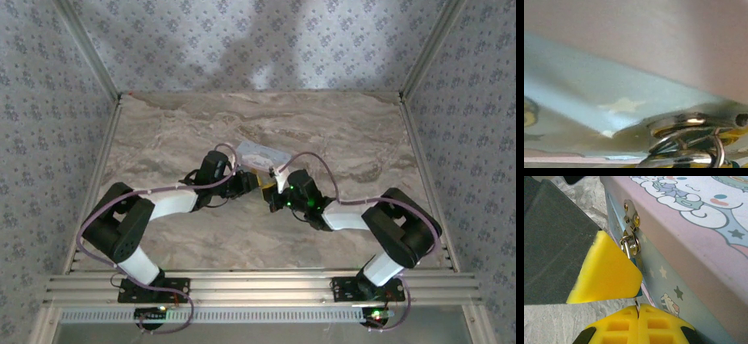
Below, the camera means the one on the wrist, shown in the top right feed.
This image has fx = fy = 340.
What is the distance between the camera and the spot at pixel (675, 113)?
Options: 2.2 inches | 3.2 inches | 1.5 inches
3.2 inches

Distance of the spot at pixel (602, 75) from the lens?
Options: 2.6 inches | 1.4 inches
2.6 inches

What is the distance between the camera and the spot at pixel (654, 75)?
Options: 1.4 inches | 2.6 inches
2.6 inches

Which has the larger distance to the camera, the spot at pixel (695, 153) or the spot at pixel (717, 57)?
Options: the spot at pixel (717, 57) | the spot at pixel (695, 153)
the spot at pixel (695, 153)

